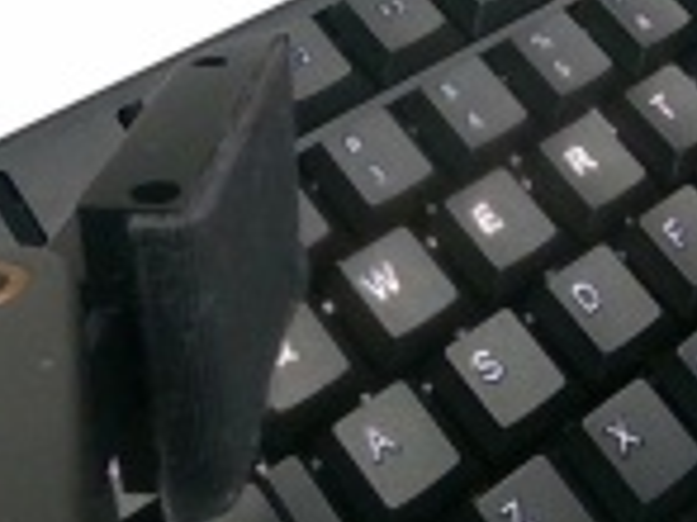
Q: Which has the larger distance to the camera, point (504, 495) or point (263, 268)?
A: Point (504, 495)
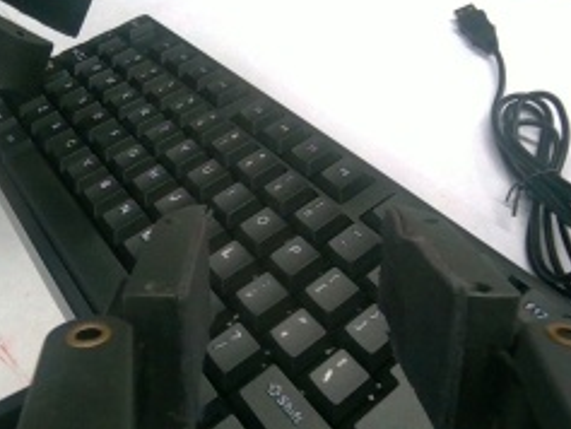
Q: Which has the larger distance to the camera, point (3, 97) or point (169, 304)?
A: Point (3, 97)
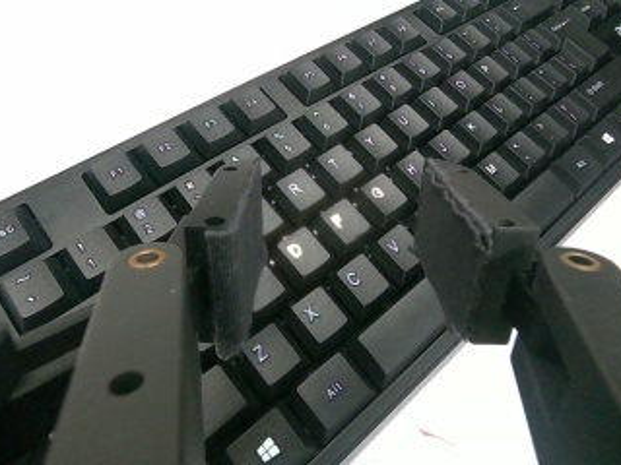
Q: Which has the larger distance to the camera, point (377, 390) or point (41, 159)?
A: Point (41, 159)
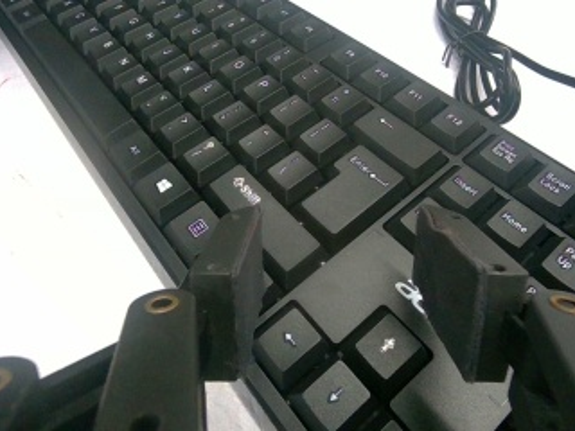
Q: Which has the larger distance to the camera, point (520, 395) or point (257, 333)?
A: Point (257, 333)
